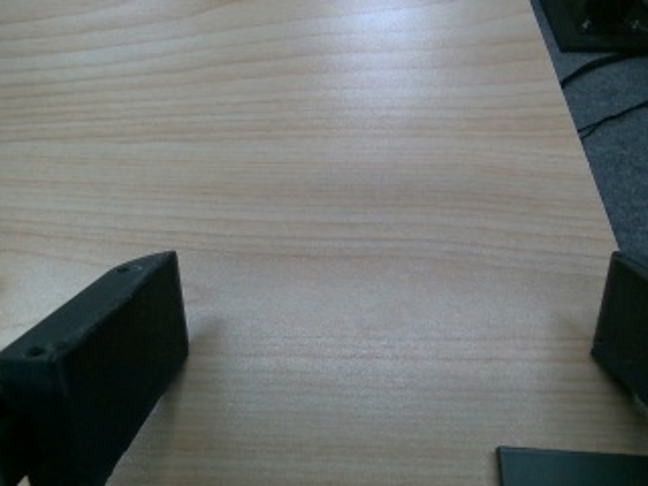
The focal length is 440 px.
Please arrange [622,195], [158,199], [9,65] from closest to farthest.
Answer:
[158,199] → [9,65] → [622,195]

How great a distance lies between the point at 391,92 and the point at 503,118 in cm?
3.6

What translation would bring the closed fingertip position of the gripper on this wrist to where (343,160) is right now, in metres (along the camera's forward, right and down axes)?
(0.016, -0.011, -0.030)

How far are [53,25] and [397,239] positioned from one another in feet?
0.510

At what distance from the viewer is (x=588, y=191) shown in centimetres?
11.7

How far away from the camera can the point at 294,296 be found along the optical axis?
0.347ft

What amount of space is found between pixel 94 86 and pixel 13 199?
0.048 m

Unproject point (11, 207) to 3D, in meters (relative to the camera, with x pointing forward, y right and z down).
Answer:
(0.125, -0.085, -0.010)

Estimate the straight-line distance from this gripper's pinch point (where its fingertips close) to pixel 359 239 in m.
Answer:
0.010

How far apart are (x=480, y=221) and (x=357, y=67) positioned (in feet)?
0.233

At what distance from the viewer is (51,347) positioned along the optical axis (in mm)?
57

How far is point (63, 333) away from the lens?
6.0cm

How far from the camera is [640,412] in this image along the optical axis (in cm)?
7.8

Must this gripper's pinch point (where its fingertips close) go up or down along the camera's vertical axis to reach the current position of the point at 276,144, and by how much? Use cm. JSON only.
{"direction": "up", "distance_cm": 3.6}

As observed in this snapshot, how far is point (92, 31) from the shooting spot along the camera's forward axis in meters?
0.167

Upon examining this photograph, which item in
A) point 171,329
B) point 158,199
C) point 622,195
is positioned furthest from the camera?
point 622,195

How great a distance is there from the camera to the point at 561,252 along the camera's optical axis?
0.108 m

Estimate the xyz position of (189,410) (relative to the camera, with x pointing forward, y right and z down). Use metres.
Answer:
(0.094, -0.028, 0.035)

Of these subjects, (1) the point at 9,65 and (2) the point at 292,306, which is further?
(1) the point at 9,65

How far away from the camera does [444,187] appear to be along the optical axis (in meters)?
0.120

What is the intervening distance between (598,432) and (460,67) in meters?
0.116

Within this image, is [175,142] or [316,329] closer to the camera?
[316,329]

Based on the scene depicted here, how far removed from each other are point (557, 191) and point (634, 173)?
1.022m

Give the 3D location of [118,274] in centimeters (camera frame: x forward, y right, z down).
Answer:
(7.6, -3.4, 0.5)

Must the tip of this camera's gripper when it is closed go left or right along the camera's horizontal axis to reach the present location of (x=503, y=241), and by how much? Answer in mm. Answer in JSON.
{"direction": "right", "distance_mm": 30}

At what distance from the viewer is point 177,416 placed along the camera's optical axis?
0.094m

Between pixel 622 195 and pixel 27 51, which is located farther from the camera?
pixel 622 195
